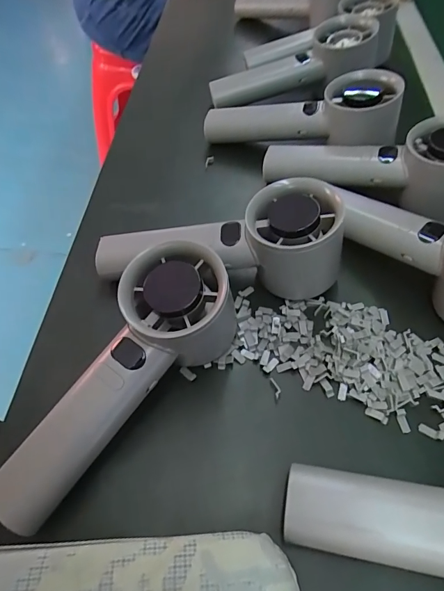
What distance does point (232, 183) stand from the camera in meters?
0.346

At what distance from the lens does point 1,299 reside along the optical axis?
1164 mm

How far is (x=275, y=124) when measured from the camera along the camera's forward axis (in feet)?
1.111

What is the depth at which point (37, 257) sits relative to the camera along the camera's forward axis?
47.33 inches

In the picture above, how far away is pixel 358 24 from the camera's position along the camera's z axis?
0.362m

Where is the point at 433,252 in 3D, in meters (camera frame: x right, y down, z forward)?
(0.130, -0.026, 0.240)

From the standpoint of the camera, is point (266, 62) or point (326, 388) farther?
point (266, 62)

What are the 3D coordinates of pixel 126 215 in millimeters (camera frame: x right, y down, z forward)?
(-76, -64, 313)

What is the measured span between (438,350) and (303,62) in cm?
30.0

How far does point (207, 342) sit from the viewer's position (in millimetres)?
237

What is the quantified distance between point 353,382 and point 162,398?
0.366 feet

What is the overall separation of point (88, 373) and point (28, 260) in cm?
112.4

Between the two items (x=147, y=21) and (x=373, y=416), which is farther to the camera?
(x=147, y=21)

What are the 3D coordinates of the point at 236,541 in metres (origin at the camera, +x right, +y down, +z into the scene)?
(0.006, 0.103, 0.164)

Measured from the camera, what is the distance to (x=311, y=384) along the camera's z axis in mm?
230

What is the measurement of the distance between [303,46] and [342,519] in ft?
1.361

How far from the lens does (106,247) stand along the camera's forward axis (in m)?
0.267

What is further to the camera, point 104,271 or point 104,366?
point 104,271

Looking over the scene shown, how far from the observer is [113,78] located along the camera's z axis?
1094mm

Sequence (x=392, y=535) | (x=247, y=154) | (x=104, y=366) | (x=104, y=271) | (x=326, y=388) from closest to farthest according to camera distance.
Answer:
(x=392, y=535) → (x=104, y=366) → (x=326, y=388) → (x=104, y=271) → (x=247, y=154)

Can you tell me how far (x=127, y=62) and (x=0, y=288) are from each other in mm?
729

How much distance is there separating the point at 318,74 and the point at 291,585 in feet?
1.310

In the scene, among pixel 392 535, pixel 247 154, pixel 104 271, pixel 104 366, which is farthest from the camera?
pixel 247 154
